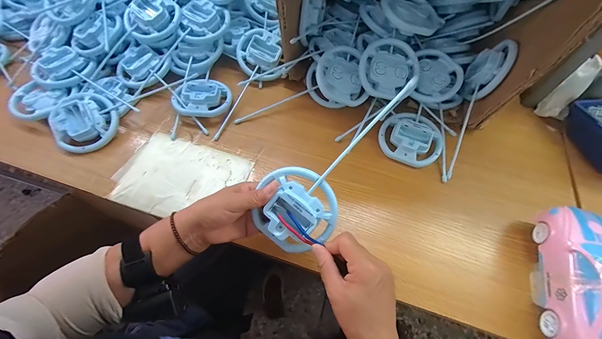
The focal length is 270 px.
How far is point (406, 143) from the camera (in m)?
0.452
